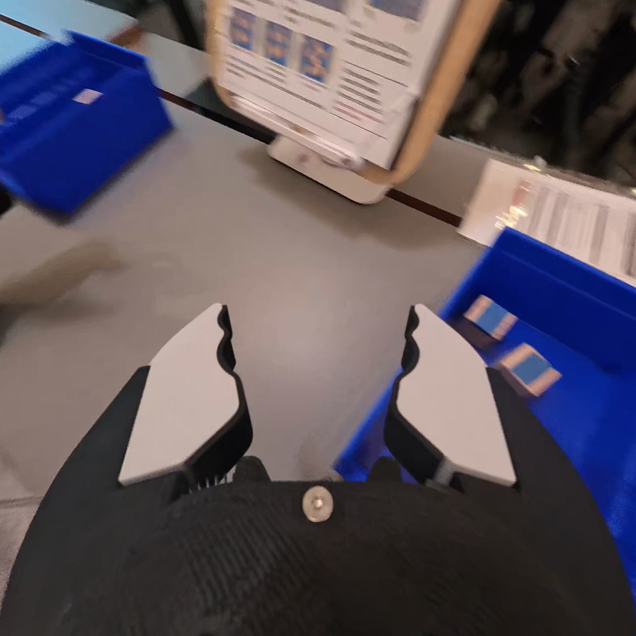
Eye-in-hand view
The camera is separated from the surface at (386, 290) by 37.0 cm.
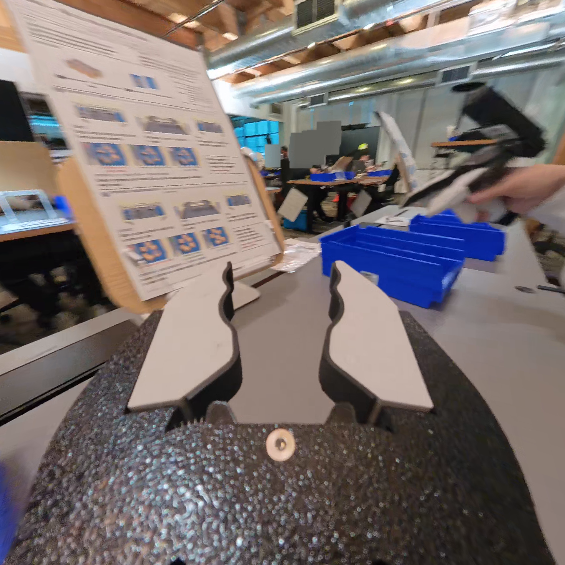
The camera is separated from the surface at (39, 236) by 121.0 cm.
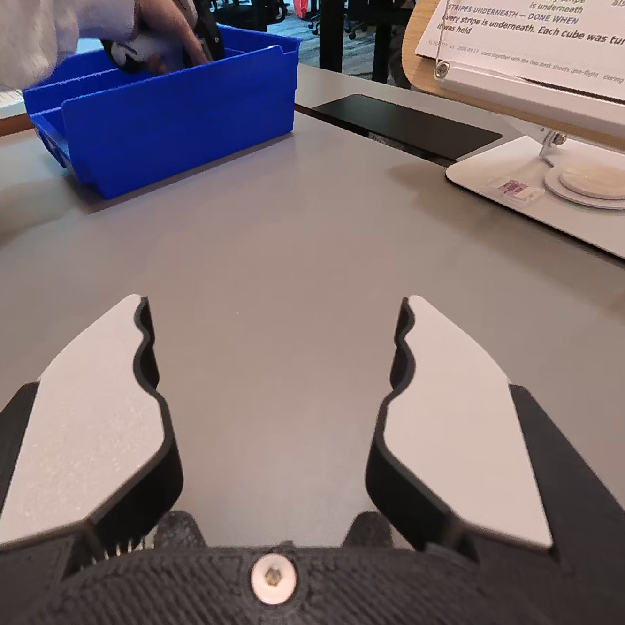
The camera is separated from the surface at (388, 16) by 182.7 cm.
